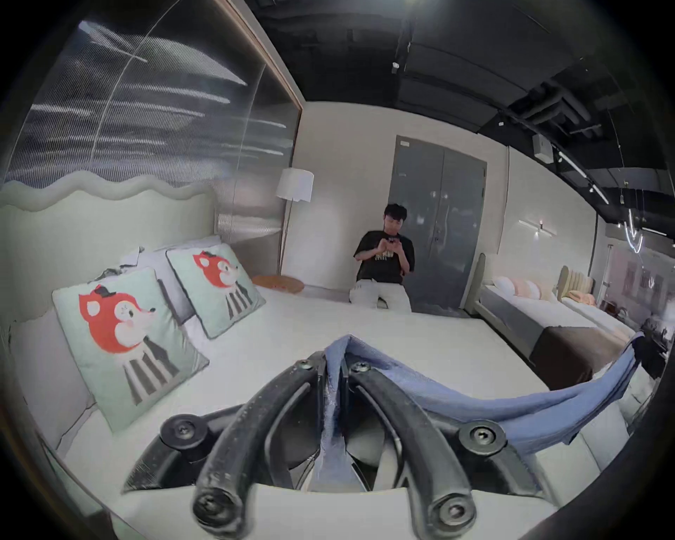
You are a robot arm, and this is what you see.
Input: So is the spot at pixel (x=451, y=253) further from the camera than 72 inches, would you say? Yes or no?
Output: yes
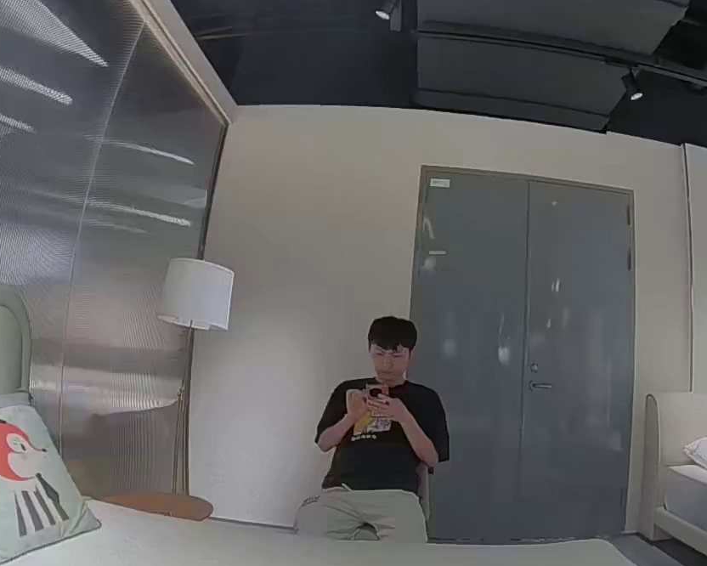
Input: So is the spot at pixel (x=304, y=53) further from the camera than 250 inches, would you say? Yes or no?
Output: no
